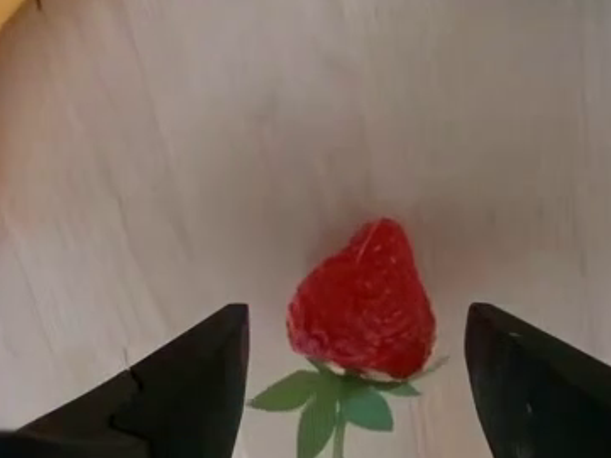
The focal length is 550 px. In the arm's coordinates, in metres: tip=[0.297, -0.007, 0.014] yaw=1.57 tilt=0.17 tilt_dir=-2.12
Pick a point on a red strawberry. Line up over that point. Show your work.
Red strawberry: at (361, 301)
Going straight down, the gripper lands at: (362, 330)
Gap right in the picture ~ 0.000 m
Gap up in the picture ~ 0.008 m
Picture right, in the arm's axes = (cos(yaw), sin(yaw)) = (cos(1.57), sin(1.57)) = (0.001, 1.000)
Picture up, in the arm's axes = (-sin(yaw), cos(yaw)) = (-1.000, 0.001)
Move = gap right * picture right + gap up * picture up = 0.000 * (0.001, 1.000) + 0.008 * (-1.000, 0.001) = (-0.008, 0.000) m
Goal = tip + move = (0.297, -0.007) + (-0.008, 0.000) = (0.289, -0.007) m
Length of the move = sqrt((-0.008)**2 + 0.000**2) = 0.008 m
Lined up to begin with (within 0.02 m)? 0.008 < 0.02, so yes
